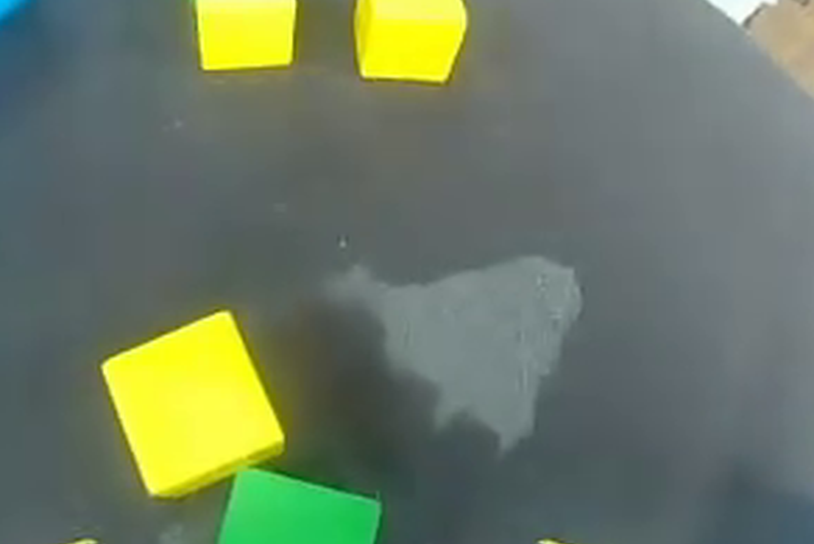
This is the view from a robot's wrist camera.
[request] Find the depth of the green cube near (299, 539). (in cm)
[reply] 10.6 cm
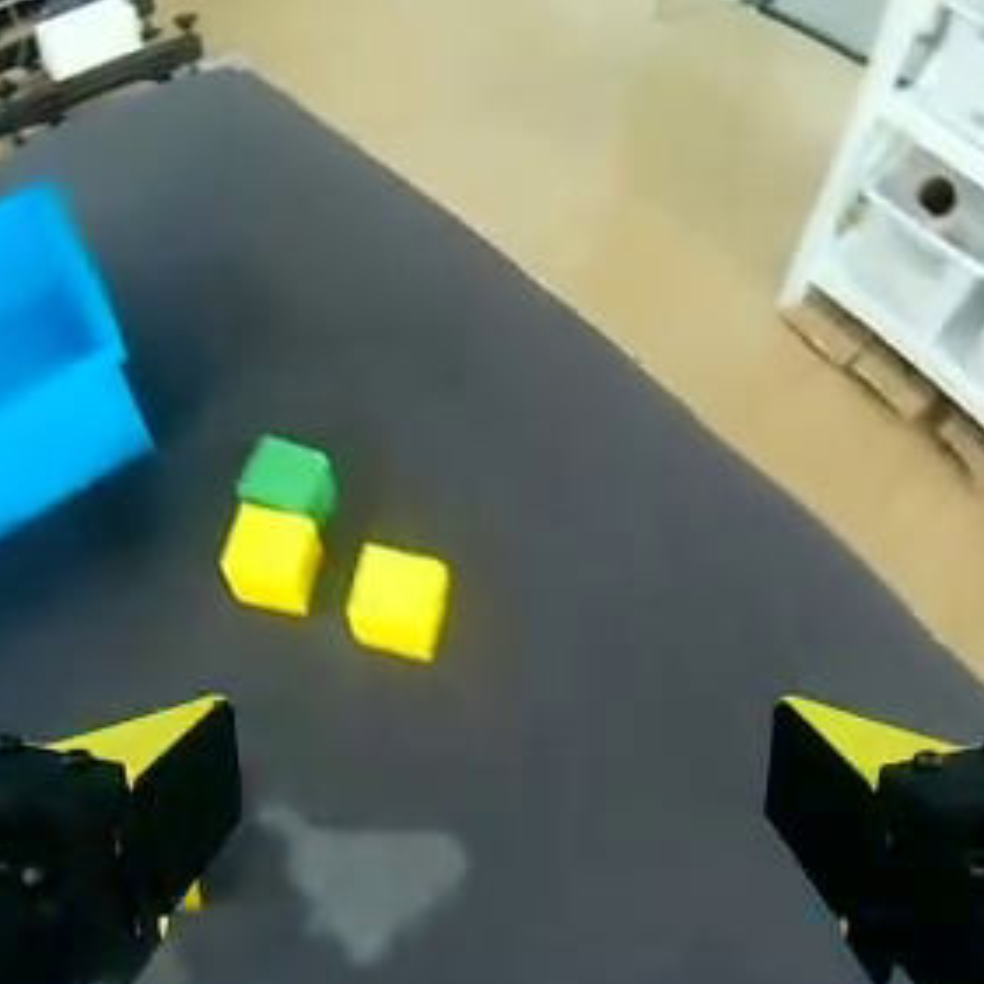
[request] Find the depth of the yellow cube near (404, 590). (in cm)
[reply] 26.6 cm
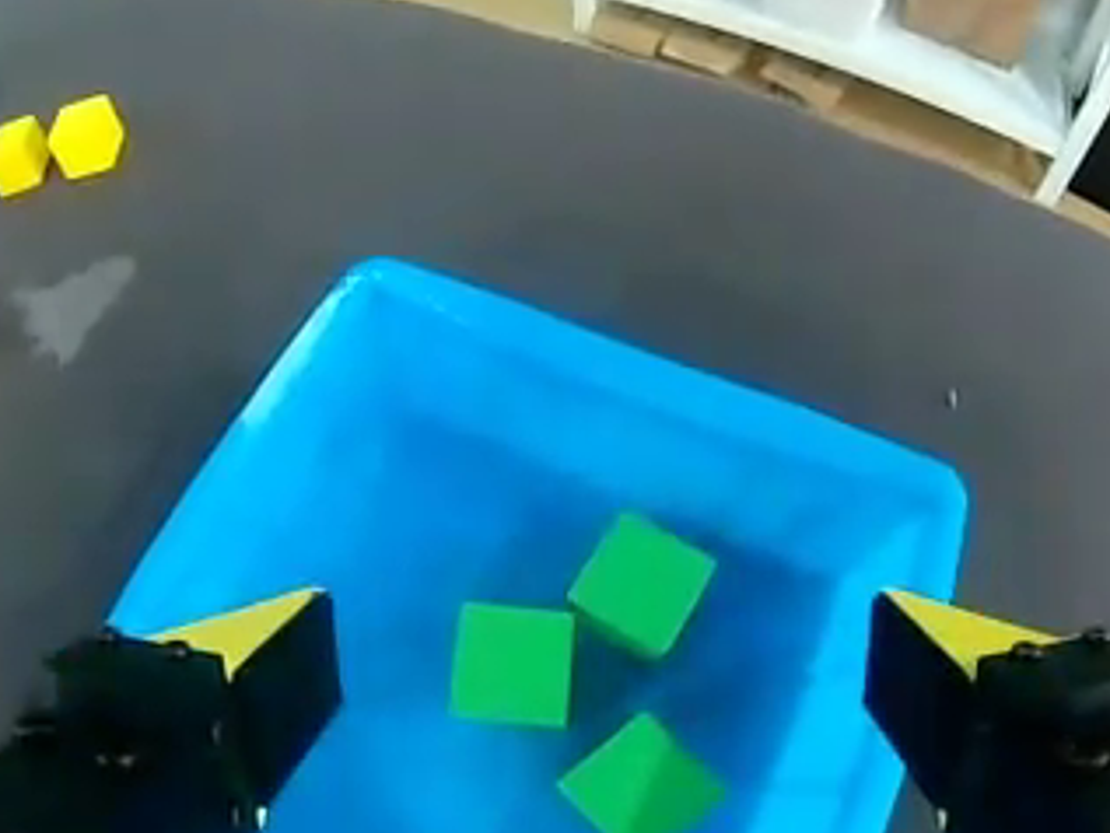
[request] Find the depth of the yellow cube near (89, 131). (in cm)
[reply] 29.8 cm
